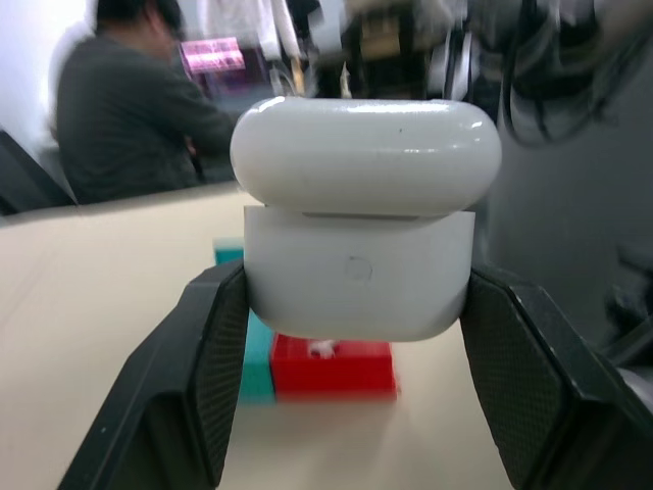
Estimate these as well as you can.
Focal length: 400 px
- Give me the depth of the point at (82, 128). Report lengths in m.
- It's 0.918 meters away.
- Tell me the distance from the viewpoint to the seated person near (123, 113). Report lengths in m.
- Estimated at 0.910 meters.
